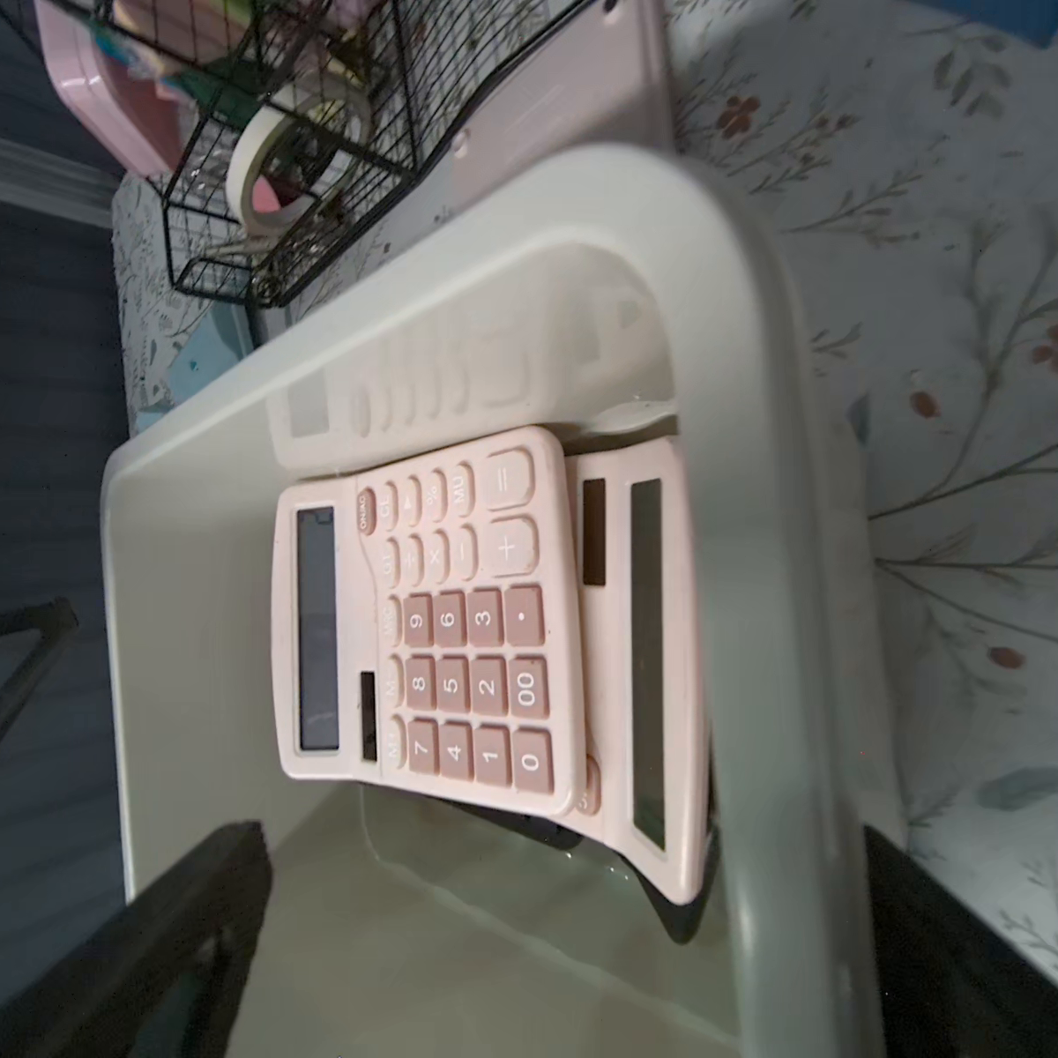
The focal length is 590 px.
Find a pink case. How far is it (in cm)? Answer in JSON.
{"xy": [114, 104], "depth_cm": 30.6}
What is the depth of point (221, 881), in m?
0.083
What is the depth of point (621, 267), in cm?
8.8
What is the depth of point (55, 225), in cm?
72.6
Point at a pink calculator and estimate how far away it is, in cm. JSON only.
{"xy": [484, 637], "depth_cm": 18.9}
